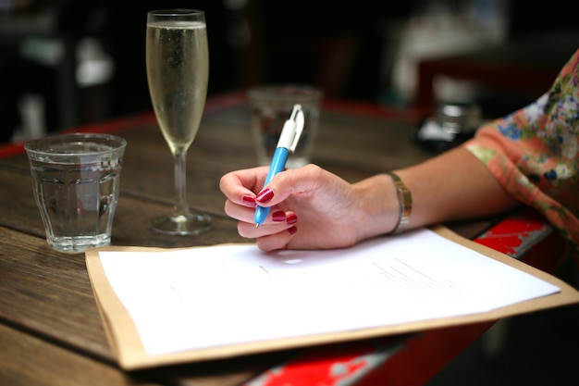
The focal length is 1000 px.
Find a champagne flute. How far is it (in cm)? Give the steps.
Position in the image: (178, 100)
Edge pixels: (176, 9), (183, 233)
Span in pixels = sqrt((183 - 176)^2 + (233 - 9)^2) = 224 px
Actual span ≈ 19.8 cm
Distance from the camera = focal length * actual span / span in pixels = 1000 * 19.8 / 224 = 88.4 cm
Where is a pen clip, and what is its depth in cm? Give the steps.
Position in the image: (298, 125)
Edge pixels: (294, 151), (299, 105)
Span in pixels = sqrt((299 - 294)^2 + (151 - 105)^2) = 46 px
Actual span ≈ 4.2 cm
Distance from the camera = focal length * actual span / span in pixels = 1000 * 4.2 / 46 = 91.3 cm
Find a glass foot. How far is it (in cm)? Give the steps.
Position in the image: (182, 224)
Edge pixels: (153, 225), (212, 222)
Span in pixels = sqrt((212 - 153)^2 + (225 - 222)^2) = 59 px
Actual span ≈ 5.3 cm
Distance from the camera = focal length * actual span / span in pixels = 1000 * 5.3 / 59 = 89.8 cm
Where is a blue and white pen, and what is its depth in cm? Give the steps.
Position in the image: (283, 153)
Edge pixels: (255, 225), (301, 105)
Span in pixels = sqrt((301 - 255)^2 + (225 - 105)^2) = 129 px
Actual span ≈ 11.0 cm
Distance from the camera = focal length * actual span / span in pixels = 1000 * 11.0 / 129 = 85.3 cm
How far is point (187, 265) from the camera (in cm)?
79.9
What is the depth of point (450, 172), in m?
0.952
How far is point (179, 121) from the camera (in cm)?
90.0
